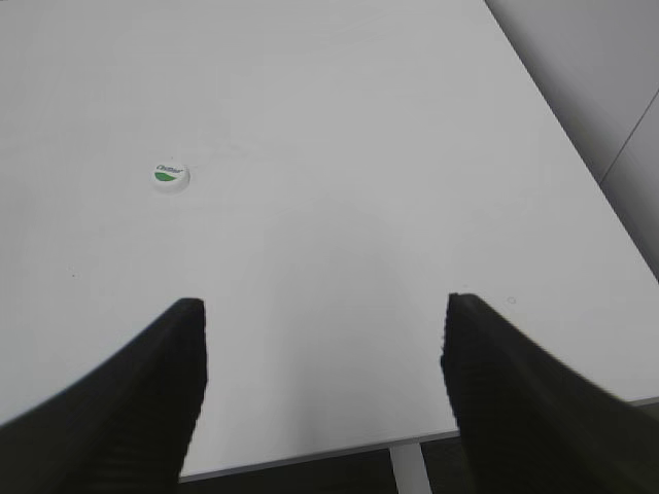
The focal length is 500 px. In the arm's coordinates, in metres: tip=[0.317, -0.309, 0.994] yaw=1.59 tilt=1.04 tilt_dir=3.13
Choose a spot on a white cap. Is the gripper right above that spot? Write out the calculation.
White cap: pixel (170, 175)
Where the gripper would land: (307, 486)
Gap right in the picture ≈ -0.120 m
Gap up in the picture ≈ 0.246 m
Picture right, in the arm's axes = (cos(yaw), sin(yaw)) = (cos(1.59), sin(1.59)) = (-0.019, 1.000)
Picture up, in the arm's axes = (-sin(yaw), cos(yaw)) = (-1.000, -0.019)
Move = gap right × picture right + gap up × picture up = -0.120 × (-0.019, 1.000) + 0.246 × (-1.000, -0.019) = (-0.244, -0.125) m
New position = tip + move = (0.317, -0.309) + (-0.244, -0.125) = (0.073, -0.434) m
Length of the move = √((-0.244)² + (-0.125)²) = 0.274 m
Lined up (within 0.02 m)? 0.274 ≥ 0.02, so no
